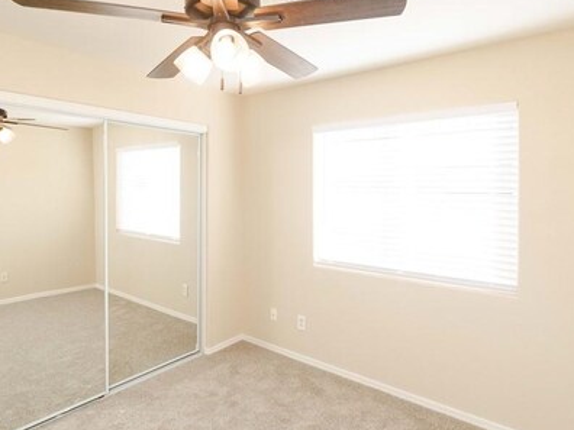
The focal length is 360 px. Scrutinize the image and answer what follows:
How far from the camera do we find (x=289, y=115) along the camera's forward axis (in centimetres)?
326

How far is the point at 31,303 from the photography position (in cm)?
255

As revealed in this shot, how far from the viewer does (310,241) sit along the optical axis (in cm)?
320

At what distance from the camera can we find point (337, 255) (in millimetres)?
3145

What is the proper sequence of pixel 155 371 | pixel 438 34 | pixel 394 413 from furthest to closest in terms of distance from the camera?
pixel 155 371 > pixel 394 413 > pixel 438 34

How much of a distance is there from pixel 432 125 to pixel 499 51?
1.93 ft

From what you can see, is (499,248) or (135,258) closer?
(499,248)

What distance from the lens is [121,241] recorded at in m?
2.84

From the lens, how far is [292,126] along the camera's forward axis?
10.6 feet

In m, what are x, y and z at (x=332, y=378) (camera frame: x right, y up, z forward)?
(0.37, -1.32, 3.01)

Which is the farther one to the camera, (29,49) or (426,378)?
(426,378)

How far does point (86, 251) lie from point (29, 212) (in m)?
0.46

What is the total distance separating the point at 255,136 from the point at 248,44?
218 cm

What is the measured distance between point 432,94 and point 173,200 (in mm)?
2264

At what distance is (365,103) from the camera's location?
280 centimetres

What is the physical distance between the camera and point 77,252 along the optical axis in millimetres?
2721

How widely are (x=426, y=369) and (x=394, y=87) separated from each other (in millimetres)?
2062

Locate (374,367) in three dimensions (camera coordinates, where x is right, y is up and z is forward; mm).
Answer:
(685, -1171, 2872)

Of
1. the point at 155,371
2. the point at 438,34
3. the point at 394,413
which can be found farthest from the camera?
the point at 155,371

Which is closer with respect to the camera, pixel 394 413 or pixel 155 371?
pixel 394 413

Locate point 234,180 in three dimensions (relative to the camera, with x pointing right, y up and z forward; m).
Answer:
(-0.53, 0.37, 3.64)

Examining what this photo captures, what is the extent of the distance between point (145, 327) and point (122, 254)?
2.30 ft

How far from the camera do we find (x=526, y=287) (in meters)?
2.21
